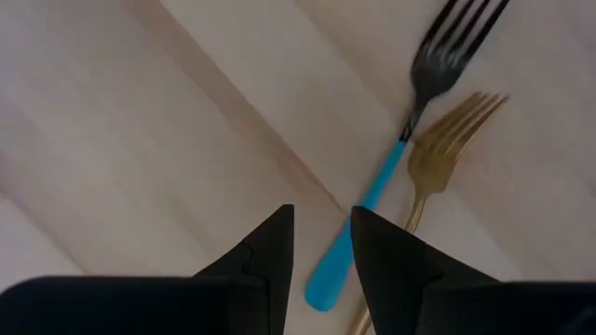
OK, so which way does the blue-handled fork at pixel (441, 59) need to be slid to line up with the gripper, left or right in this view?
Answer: Left.
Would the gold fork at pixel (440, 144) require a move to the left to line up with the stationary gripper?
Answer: Yes.
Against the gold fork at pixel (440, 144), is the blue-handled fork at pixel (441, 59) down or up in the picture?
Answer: Up.
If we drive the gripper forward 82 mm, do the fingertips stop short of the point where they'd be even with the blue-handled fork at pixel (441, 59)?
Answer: No.
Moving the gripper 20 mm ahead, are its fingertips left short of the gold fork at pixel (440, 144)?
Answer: Yes.
